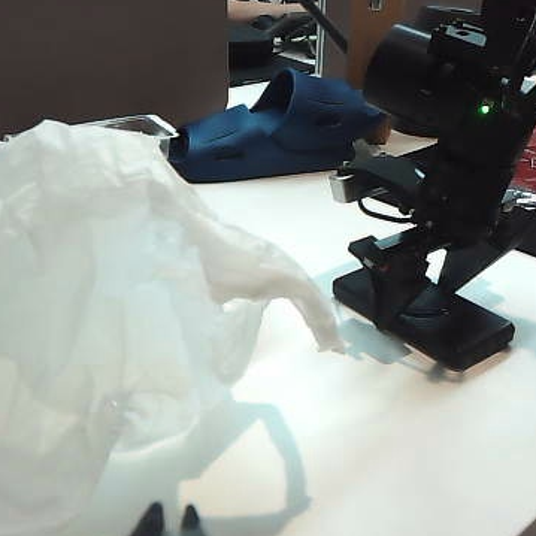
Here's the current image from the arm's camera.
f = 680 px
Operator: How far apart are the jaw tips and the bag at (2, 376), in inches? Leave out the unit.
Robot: 9.5
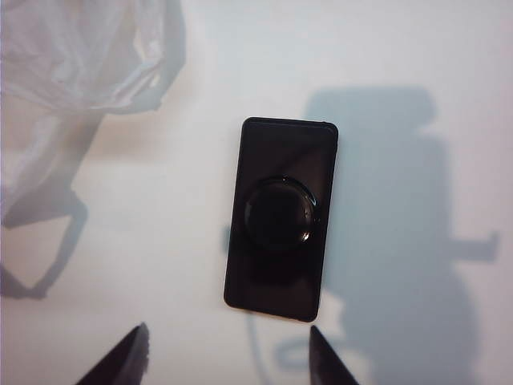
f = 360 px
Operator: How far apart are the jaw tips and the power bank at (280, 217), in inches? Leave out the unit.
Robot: 6.4
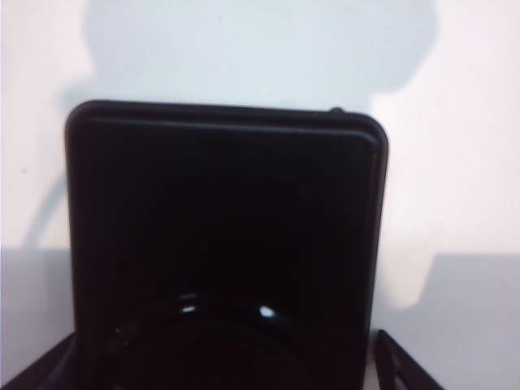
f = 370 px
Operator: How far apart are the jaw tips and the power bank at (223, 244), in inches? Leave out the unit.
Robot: 1.2
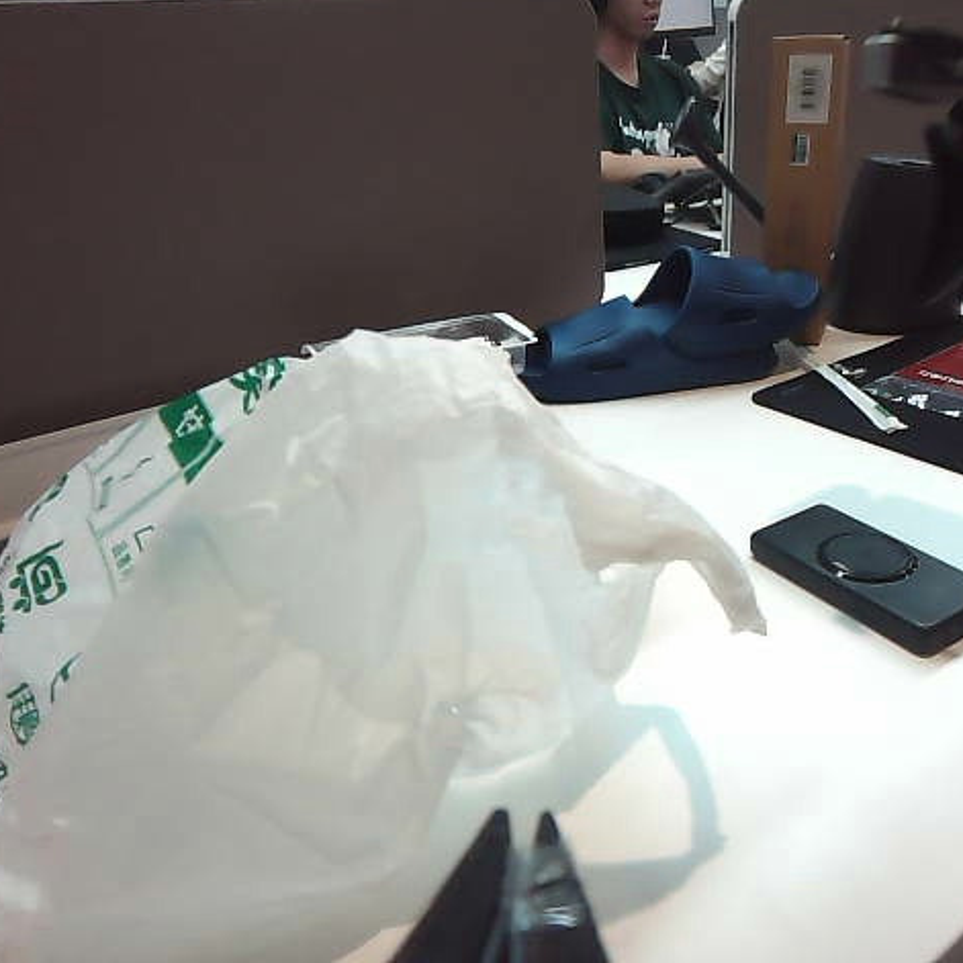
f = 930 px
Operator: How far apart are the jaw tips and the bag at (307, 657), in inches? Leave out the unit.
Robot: 9.7
